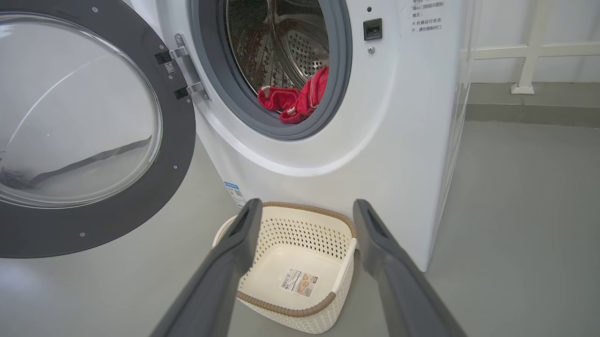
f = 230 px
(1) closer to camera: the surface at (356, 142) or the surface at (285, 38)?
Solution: The surface at (356, 142)
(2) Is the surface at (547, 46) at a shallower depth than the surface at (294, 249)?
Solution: No
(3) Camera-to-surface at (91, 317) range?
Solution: 0.549 m
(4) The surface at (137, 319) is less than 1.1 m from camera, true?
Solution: Yes
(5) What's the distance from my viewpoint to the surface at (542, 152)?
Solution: 0.635 m
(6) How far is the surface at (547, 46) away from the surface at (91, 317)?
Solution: 1.542 m
